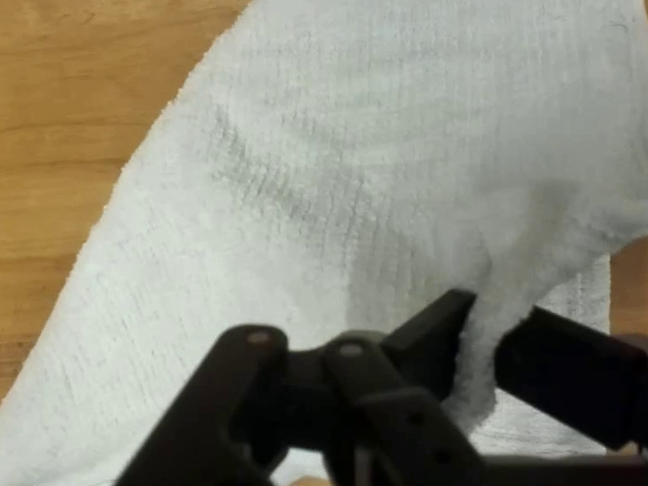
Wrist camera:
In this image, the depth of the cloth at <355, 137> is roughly 25 cm.
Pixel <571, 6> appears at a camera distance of 22 cm.
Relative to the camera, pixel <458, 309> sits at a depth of 15 cm.
